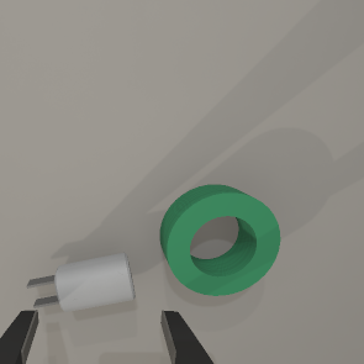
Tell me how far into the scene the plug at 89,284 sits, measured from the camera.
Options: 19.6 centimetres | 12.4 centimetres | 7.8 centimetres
12.4 centimetres
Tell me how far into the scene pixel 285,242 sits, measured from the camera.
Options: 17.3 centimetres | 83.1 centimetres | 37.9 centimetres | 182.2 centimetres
17.3 centimetres
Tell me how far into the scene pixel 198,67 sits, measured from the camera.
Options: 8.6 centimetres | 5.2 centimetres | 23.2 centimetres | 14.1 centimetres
14.1 centimetres
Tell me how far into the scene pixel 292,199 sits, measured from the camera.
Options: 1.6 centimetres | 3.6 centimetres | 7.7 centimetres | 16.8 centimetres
16.8 centimetres
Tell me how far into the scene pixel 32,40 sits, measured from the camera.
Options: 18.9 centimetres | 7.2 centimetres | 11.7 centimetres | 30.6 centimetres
11.7 centimetres
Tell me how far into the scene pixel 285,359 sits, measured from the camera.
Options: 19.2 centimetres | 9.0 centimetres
19.2 centimetres
